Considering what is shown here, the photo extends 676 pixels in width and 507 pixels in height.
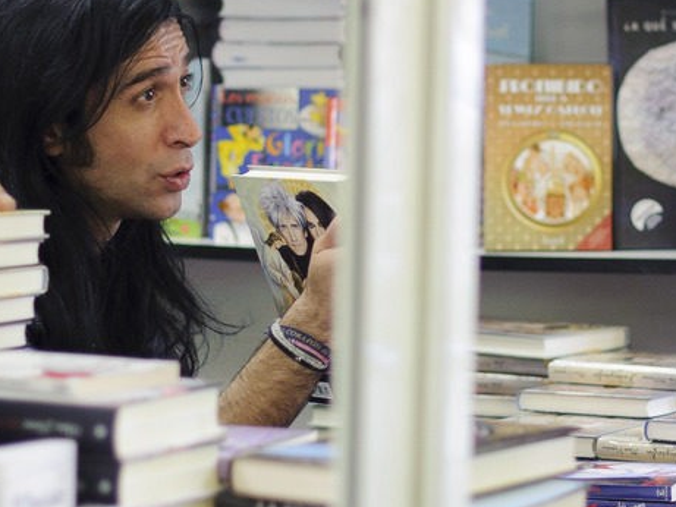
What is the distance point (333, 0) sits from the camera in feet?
10.1

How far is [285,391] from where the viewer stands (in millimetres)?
2221

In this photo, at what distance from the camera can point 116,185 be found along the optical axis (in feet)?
7.84

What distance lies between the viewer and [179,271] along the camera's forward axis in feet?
8.63

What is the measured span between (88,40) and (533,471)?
1.29 metres

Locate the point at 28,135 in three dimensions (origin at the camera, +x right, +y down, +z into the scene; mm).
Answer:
(-432, -165, 2281)

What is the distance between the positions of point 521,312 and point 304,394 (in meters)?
0.99

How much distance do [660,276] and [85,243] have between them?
1.27m

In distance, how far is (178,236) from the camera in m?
3.11

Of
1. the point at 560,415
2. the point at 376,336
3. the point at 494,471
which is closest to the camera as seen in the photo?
the point at 376,336

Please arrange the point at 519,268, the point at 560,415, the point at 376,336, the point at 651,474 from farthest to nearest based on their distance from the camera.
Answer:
the point at 519,268
the point at 560,415
the point at 651,474
the point at 376,336

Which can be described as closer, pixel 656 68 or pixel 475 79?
pixel 475 79

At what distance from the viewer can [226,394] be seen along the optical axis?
224 cm

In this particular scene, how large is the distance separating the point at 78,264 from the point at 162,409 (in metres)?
1.09

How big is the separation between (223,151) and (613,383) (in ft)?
3.46

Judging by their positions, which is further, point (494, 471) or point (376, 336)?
point (494, 471)

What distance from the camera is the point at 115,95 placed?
233cm

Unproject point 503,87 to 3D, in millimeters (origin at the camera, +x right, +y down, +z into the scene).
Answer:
(305, -307, 2956)

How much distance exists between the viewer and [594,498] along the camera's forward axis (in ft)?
6.05

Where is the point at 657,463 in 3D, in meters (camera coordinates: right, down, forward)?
(0.41, 0.27, 2.04)

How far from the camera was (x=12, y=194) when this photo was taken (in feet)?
7.32

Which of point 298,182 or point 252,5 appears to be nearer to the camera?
point 298,182

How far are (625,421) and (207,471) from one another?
117 centimetres
